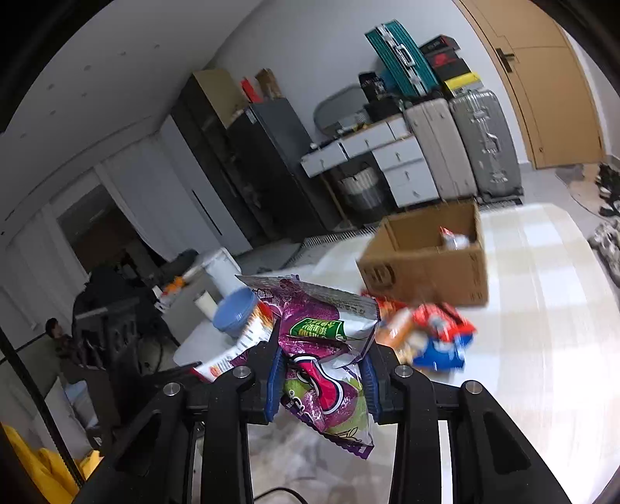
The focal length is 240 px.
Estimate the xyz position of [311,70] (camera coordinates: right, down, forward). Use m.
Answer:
(-0.092, -2.133, 1.925)

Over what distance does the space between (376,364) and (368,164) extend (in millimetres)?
2199

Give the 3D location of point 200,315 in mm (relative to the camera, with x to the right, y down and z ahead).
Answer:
(-737, 294, 1315)

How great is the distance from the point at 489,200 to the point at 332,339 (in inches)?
75.82

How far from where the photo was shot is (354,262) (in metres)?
0.661

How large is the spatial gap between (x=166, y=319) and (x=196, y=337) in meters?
0.341

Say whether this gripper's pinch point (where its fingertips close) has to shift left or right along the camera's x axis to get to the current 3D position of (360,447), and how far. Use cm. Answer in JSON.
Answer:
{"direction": "right", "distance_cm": 1.9}

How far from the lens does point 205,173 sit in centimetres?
313.1

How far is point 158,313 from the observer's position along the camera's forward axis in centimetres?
114.6

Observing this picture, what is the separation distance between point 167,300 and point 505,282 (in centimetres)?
156.4

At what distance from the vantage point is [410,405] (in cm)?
5.9

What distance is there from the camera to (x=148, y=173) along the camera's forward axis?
118.69 inches

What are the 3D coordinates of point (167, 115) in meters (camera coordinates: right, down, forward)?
(-2.524, -2.510, 2.720)

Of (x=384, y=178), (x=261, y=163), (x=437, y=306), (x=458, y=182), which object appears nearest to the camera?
(x=437, y=306)

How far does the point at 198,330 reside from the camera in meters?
1.088

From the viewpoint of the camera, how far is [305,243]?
2.764m

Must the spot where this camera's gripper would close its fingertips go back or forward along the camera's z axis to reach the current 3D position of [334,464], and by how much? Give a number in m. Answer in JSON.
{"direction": "forward", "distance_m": 0.102}

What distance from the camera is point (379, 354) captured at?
0.089 meters

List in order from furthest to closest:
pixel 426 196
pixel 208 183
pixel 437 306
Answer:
pixel 208 183
pixel 426 196
pixel 437 306

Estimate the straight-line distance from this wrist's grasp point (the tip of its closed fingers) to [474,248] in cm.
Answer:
26.7

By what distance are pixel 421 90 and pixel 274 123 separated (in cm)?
153.7

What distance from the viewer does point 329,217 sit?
2597mm

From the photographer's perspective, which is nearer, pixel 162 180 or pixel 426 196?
pixel 426 196

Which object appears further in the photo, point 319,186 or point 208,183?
point 208,183

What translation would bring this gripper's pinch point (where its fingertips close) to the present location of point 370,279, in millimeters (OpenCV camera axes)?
(87, -15, 284)

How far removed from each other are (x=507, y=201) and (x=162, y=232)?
4.437 m
